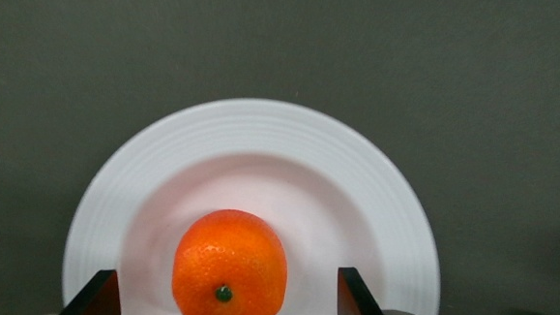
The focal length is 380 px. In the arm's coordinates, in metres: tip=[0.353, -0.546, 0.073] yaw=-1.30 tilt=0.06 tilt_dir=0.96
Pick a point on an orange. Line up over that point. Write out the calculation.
Orange: at (229, 264)
Going straight down, the gripper lands at: (234, 273)
Gap right in the image ≈ -0.003 m
Gap up in the image ≈ 0.005 m
Image right, in the arm's axes = (cos(yaw), sin(yaw)) = (cos(-1.30), sin(-1.30)) = (0.267, -0.964)
Image up, in the arm's axes = (-sin(yaw), cos(yaw)) = (0.964, 0.267)
Move = gap right * image right + gap up * image up = -0.003 * (0.267, -0.964) + 0.005 * (0.964, 0.267) = (0.004, 0.004) m
New position = tip + move = (0.353, -0.546) + (0.004, 0.004) = (0.357, -0.542) m
Length of the move = sqrt(0.004^2 + 0.004^2) = 0.006 m
Lined up to begin with (within 0.02 m)? 0.006 < 0.02, so yes
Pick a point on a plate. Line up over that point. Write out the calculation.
Plate: at (277, 161)
Going straight down, the gripper lands at: (234, 273)
Gap right in the image ≈ 0.023 m
Gap up in the image ≈ 0.053 m
Image right, in the arm's axes = (cos(yaw), sin(yaw)) = (cos(-1.30), sin(-1.30)) = (0.267, -0.964)
Image up, in the arm's axes = (-sin(yaw), cos(yaw)) = (0.964, 0.267)
Move = gap right * image right + gap up * image up = 0.023 * (0.267, -0.964) + 0.053 * (0.964, 0.267) = (0.057, -0.008) m
New position = tip + move = (0.353, -0.546) + (0.057, -0.008) = (0.410, -0.554) m
Length of the move = sqrt(0.057^2 + (-0.008)^2) = 0.058 m
Lined up to begin with (within 0.02 m)? 0.058 >= 0.02, so no
